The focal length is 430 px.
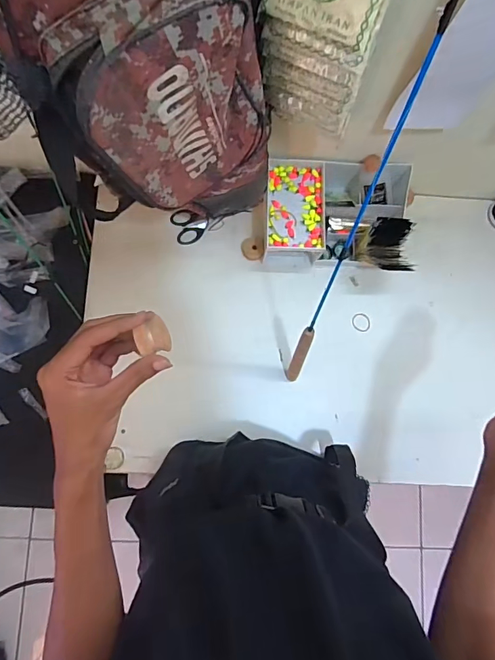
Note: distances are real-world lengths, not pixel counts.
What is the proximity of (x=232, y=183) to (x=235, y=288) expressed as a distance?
227mm

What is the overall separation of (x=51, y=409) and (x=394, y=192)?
1.971ft

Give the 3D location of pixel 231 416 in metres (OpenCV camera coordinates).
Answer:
(-0.027, 0.143, 0.725)

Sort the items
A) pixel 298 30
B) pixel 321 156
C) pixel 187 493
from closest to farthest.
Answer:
1. pixel 298 30
2. pixel 187 493
3. pixel 321 156

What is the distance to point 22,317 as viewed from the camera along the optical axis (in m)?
0.684

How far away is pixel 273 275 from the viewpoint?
731 millimetres

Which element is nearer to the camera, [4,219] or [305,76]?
[305,76]

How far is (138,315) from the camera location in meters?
0.356

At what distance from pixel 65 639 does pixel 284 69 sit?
0.539 m

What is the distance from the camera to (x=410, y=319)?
2.427 ft

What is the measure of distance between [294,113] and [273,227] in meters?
0.197

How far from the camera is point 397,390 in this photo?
0.730 metres

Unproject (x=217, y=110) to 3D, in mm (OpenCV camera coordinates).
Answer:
(-26, -187, 359)

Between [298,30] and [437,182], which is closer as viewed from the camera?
[298,30]

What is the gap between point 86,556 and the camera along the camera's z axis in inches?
14.69

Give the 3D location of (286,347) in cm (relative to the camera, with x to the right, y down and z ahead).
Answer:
(6.4, 2.9, 72.3)

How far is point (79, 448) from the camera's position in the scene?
0.350m

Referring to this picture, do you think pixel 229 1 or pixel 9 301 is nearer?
pixel 229 1

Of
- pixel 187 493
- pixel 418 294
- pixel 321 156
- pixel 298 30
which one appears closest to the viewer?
pixel 298 30

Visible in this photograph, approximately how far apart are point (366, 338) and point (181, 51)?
0.548m

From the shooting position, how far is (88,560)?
1.232 ft

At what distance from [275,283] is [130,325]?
1.339ft

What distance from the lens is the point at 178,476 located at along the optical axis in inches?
21.43
